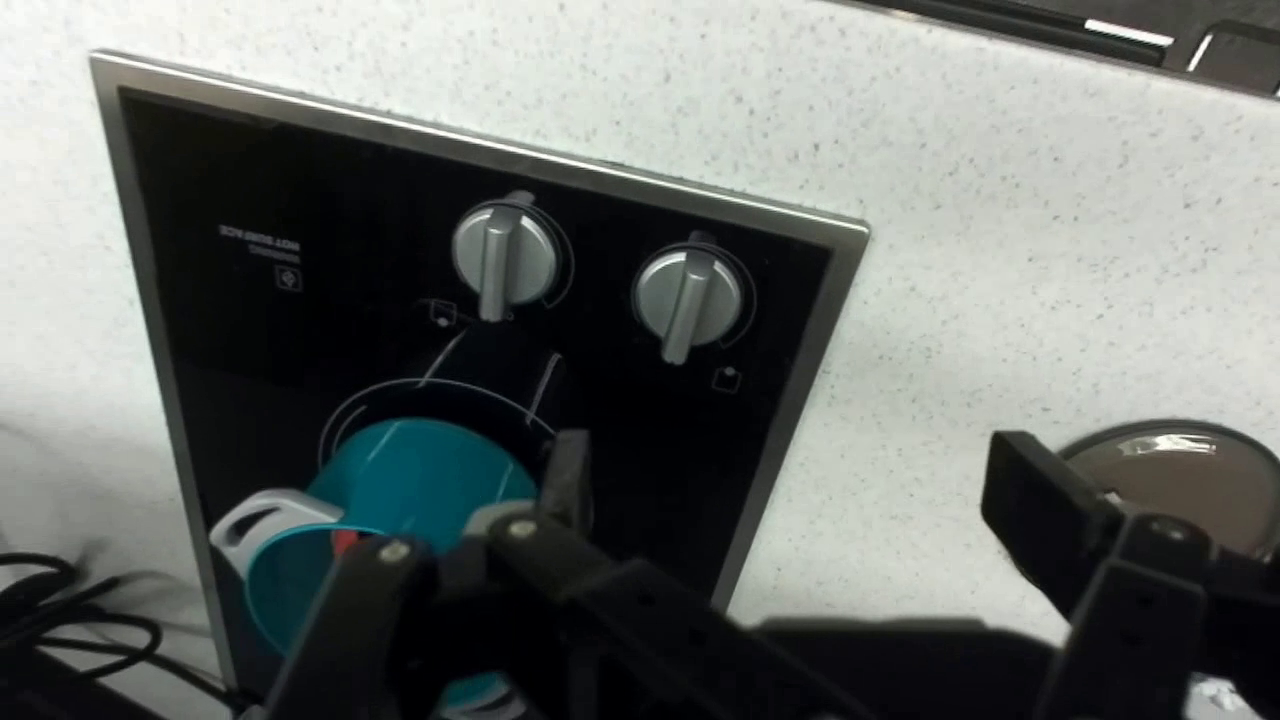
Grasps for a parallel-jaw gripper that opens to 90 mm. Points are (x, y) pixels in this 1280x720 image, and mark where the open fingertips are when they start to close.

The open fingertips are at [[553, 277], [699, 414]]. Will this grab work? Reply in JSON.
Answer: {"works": false, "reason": "misses"}

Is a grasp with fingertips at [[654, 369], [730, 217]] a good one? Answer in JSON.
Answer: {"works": true}

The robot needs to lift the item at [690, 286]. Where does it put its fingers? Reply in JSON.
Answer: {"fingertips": [[668, 382], [704, 200]]}

